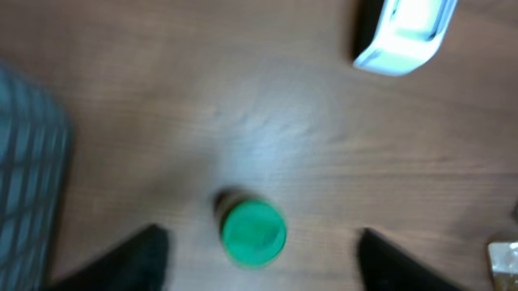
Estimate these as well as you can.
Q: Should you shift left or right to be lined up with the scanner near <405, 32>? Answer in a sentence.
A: With respect to the fingers, the scanner near <405, 32> is located on the right.
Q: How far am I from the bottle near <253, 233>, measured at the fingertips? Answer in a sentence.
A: From the end effector fingertips to the bottle near <253, 233> it is 16.9 cm.
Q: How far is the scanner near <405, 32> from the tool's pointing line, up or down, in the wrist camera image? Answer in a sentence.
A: Aligning the fingers with the scanner near <405, 32>, as seen in the wrist camera, takes a vertical move of 5.7 cm up.
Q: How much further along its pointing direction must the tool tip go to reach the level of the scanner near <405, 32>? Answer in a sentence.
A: In the pointing direction, the distance still to close between the jaws and the scanner near <405, 32> is 28.0 cm.
